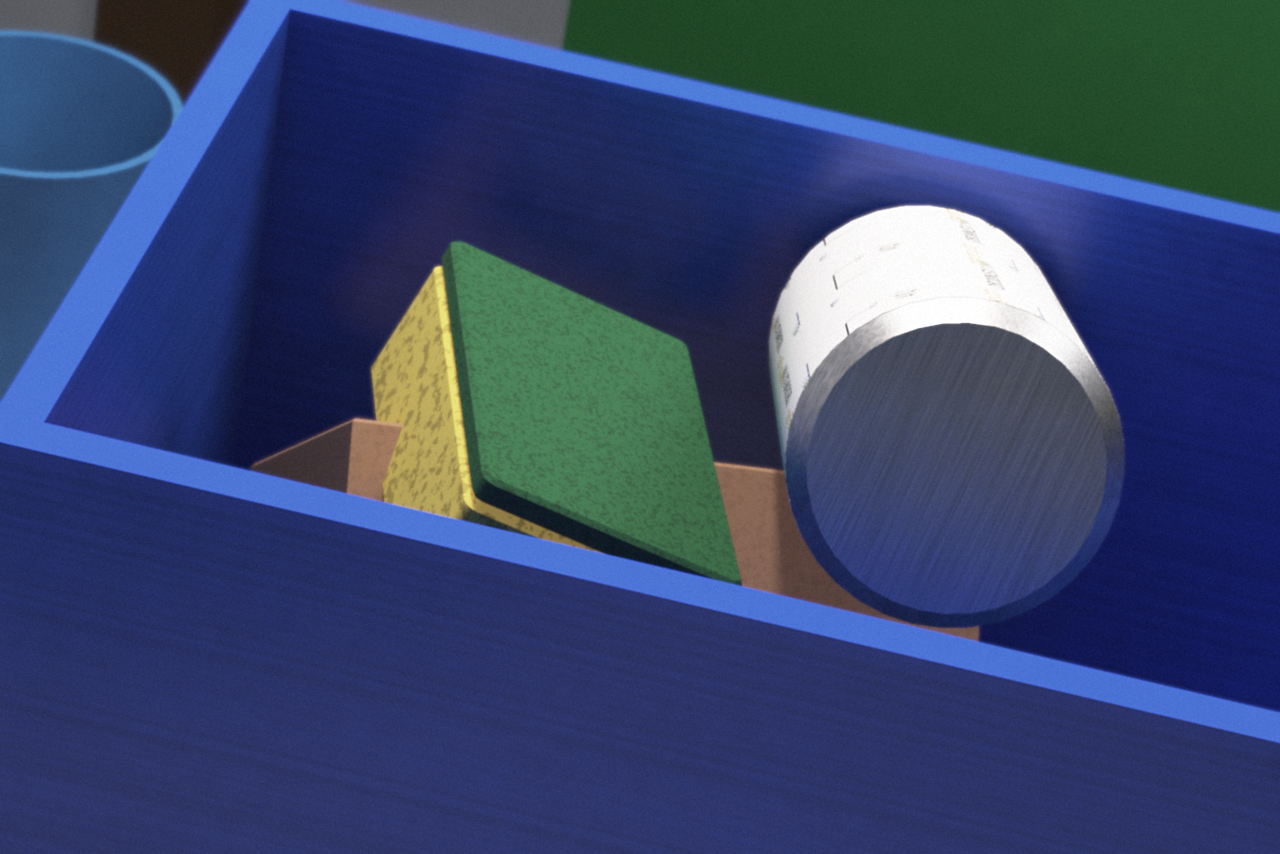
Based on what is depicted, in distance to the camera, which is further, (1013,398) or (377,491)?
(377,491)

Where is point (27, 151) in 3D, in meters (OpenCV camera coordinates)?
(-0.181, -0.081, 1.091)

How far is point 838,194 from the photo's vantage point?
833 mm

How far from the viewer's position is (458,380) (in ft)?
2.485

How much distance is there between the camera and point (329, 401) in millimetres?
885

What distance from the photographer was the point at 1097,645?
0.884m

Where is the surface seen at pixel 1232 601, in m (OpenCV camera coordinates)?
(0.139, 0.041, 0.871)

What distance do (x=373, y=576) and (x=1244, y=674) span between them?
285 millimetres

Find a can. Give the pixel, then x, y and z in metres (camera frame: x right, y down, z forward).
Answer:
(940, 420), at (0.058, -0.001, 0.713)

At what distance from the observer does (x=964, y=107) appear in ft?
4.485

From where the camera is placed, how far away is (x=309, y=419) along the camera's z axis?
88.9 cm

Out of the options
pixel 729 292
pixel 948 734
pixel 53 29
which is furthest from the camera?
pixel 53 29

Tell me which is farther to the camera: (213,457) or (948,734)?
(213,457)

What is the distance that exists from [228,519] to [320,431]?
0.716 feet

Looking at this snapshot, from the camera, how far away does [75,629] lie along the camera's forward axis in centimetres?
69.2

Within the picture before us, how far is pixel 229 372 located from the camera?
864mm

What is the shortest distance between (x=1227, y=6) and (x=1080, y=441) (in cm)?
60.0

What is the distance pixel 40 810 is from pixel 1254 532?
300 mm
